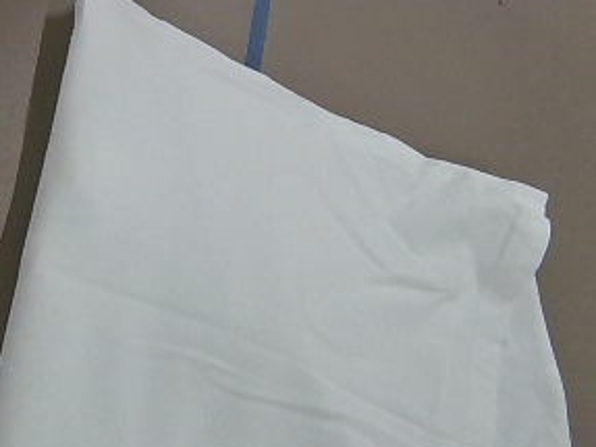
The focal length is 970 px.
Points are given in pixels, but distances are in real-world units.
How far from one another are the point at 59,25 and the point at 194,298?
0.14 meters

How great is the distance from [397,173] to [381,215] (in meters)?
0.03

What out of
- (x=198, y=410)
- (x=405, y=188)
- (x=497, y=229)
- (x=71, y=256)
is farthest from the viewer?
(x=497, y=229)

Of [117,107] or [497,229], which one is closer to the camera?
[117,107]

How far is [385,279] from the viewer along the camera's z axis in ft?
1.74

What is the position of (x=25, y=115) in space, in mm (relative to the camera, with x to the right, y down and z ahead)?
(-117, -47, 407)

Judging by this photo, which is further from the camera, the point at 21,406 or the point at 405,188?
the point at 405,188

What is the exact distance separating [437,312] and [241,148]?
0.15 metres

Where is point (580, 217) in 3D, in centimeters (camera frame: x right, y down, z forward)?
(18.4, -0.5, 66.8)

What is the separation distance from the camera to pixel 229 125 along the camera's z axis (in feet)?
1.58

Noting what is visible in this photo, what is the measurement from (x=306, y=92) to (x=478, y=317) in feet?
0.54

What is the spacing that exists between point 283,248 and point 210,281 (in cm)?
5.1

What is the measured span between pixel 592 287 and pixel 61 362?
394 mm

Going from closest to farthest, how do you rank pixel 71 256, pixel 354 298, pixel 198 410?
pixel 71 256
pixel 198 410
pixel 354 298

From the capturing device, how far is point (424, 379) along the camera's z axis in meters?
0.53

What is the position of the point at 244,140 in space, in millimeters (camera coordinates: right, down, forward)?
(-27, -42, 485)

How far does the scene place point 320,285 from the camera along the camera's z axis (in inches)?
19.60

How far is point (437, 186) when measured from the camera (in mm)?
575

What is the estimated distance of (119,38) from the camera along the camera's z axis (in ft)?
1.45

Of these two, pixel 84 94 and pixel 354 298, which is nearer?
pixel 84 94

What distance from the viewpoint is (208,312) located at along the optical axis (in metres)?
0.45

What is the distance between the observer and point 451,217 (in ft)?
1.90

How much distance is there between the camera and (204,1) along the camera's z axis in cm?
48.7
